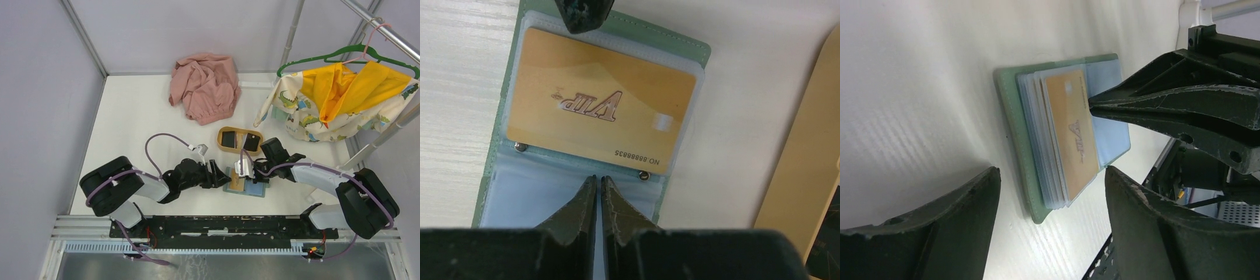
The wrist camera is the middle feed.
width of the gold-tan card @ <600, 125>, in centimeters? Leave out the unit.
5.3

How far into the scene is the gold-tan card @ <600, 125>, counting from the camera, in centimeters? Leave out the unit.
13.5

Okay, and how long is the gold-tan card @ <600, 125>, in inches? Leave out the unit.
3.3

